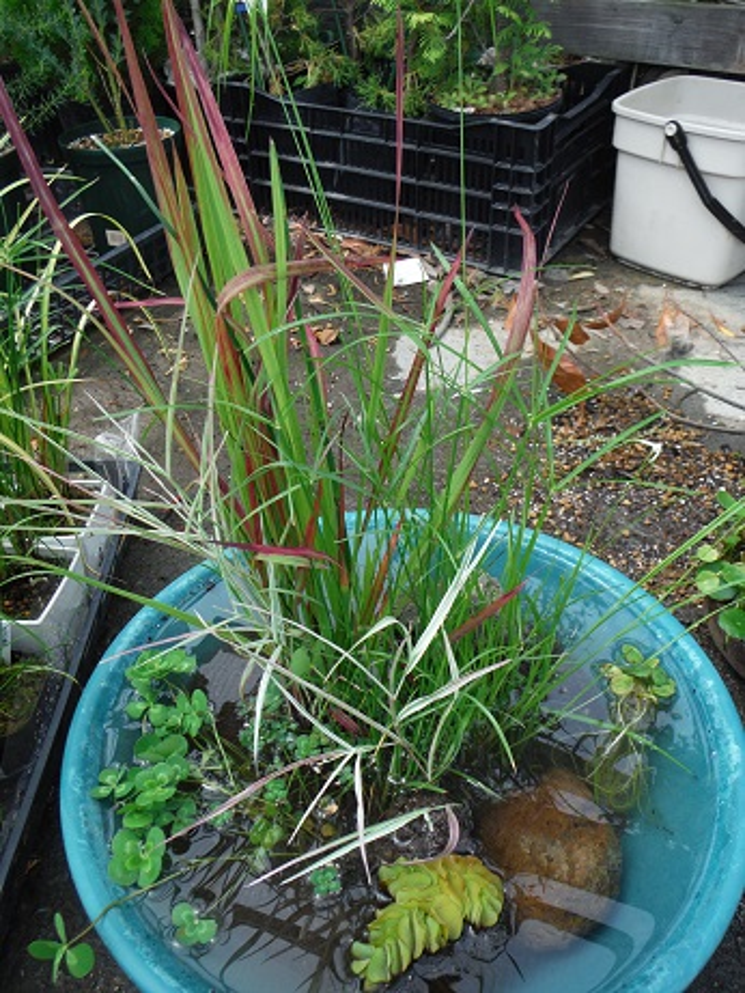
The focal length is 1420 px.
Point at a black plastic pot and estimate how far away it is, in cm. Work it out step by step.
Position in the image: (115, 184)
Opposite edges: (97, 123), (119, 246)
Size in the image = sqrt((119 - 97)^2 + (246 - 123)^2) = 125 px
True size ≈ 13.8 cm
Depth = focal length * true size / size in the image = 1420 * 13.8 / 125 = 156.8 cm
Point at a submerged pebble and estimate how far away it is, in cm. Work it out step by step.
Position in the image: (554, 856)
Opposite edges: (539, 780), (569, 940)
Size in the image = sqrt((569 - 539)^2 + (940 - 780)^2) = 163 px
True size ≈ 10.0 cm
Depth = focal length * true size / size in the image = 1420 * 10.0 / 163 = 87.1 cm
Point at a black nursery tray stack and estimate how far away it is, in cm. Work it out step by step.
Position in the image: (438, 166)
Opposite edges: (240, 154), (610, 175)
Size in the image = sqrt((610 - 240)^2 + (175 - 154)^2) = 371 px
True size ≈ 41.2 cm
Depth = focal length * true size / size in the image = 1420 * 41.2 / 371 = 157.7 cm
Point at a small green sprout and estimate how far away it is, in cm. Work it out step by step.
Position in the image: (629, 729)
Opposite edges: (614, 810), (642, 653)
Size in the image = sqrt((642 - 614)^2 + (810 - 653)^2) = 159 px
True size ≈ 10.3 cm
Depth = focal length * true size / size in the image = 1420 * 10.3 / 159 = 92.0 cm
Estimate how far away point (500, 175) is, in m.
1.492
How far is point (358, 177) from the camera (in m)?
1.619
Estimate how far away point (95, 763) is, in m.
0.898
